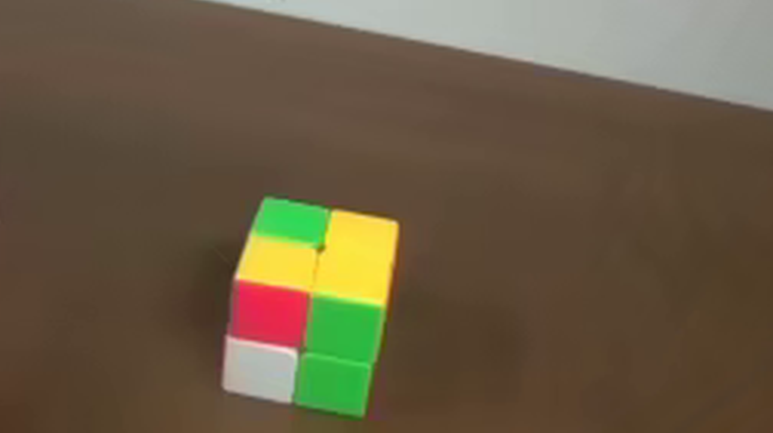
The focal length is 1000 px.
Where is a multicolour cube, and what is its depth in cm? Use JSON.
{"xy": [314, 271], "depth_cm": 32.7}
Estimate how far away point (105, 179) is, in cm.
44.5
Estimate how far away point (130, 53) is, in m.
0.556
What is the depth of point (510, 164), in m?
0.511
